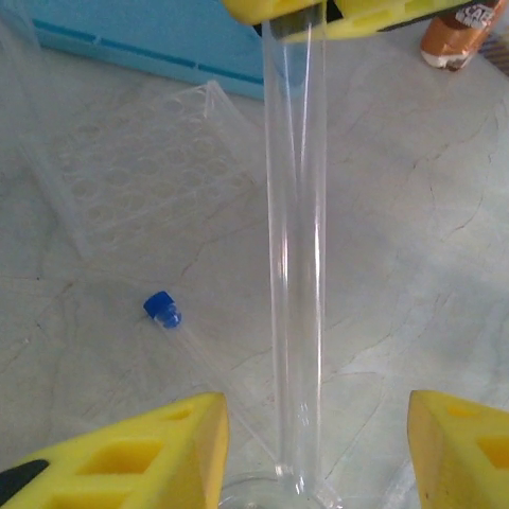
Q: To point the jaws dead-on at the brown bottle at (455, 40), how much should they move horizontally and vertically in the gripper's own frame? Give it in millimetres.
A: right: 142 mm, up: 85 mm
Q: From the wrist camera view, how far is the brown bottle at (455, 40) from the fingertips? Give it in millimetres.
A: about 430 mm
